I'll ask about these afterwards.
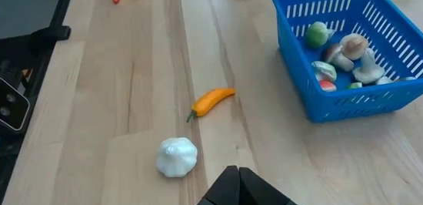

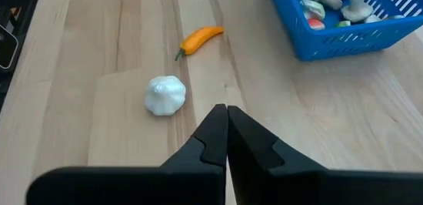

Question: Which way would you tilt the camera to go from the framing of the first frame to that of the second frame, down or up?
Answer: down

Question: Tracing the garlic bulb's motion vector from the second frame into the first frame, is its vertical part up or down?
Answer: down

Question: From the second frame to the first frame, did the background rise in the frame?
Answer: no

